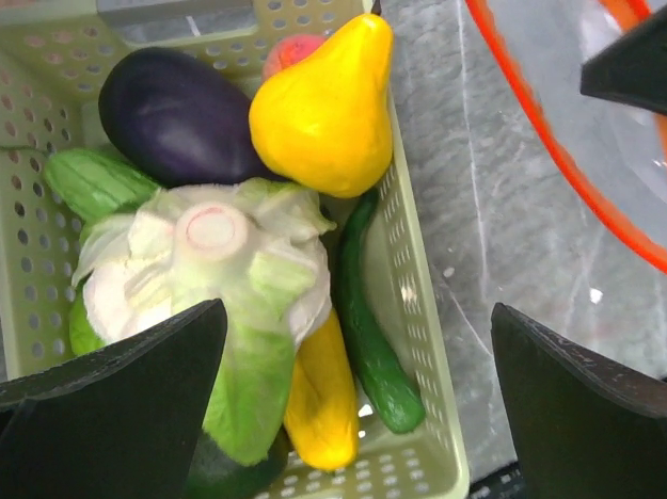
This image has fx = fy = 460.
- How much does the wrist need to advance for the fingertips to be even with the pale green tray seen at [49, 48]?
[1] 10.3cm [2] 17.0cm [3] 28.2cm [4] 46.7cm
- 2
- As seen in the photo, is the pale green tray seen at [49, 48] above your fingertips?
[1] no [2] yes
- 2
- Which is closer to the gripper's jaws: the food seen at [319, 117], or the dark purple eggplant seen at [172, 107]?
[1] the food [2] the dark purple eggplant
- 1
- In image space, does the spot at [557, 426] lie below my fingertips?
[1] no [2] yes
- 2
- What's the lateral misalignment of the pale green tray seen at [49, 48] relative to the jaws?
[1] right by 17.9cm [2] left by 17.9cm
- 2
